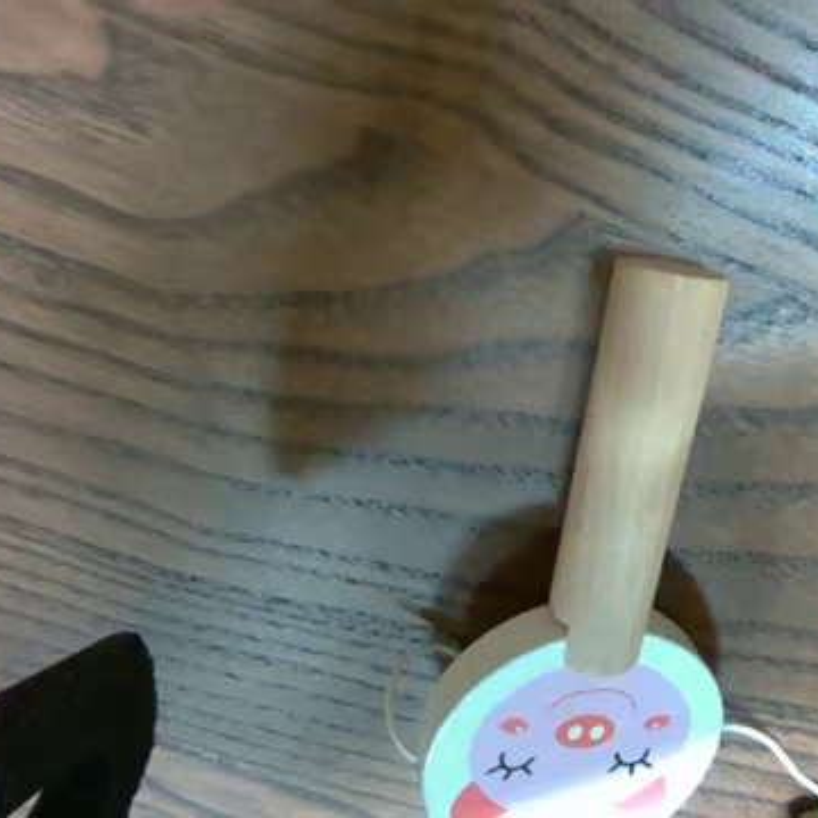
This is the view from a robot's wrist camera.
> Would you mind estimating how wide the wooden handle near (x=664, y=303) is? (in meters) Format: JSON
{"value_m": 0.015}
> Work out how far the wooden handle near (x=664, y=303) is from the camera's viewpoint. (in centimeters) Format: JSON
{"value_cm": 9.8}
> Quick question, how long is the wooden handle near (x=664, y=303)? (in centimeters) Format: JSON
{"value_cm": 6.1}
